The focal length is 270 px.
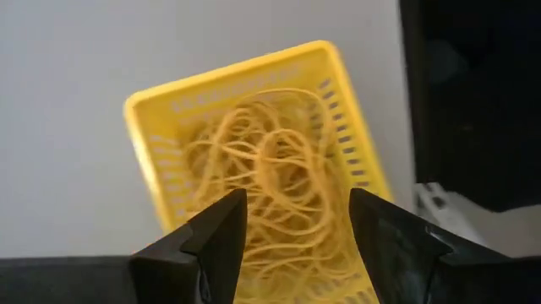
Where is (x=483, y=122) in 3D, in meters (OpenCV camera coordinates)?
(0.184, -0.029, 0.237)

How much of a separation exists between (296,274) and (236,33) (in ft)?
0.581

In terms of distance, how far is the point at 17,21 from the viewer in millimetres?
180

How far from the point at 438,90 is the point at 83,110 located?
0.273m

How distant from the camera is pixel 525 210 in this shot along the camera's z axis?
0.238 meters

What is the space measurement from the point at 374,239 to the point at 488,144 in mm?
220

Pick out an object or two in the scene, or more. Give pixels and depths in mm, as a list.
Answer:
- yellow basket (245, 93): 164 mm

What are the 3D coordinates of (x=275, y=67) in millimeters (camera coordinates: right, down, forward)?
(2, -49, 153)

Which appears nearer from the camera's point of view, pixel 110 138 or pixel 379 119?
pixel 110 138

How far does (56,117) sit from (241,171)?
128 mm

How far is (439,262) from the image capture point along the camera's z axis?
5.6 cm

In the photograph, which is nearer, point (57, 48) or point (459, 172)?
point (57, 48)

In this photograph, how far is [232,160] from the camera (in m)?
0.172

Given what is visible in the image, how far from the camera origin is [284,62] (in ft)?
0.498

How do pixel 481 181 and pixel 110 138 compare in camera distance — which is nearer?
pixel 110 138

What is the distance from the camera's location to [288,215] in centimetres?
17.4

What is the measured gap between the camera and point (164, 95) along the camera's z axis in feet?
0.452

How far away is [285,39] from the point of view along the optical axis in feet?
0.690
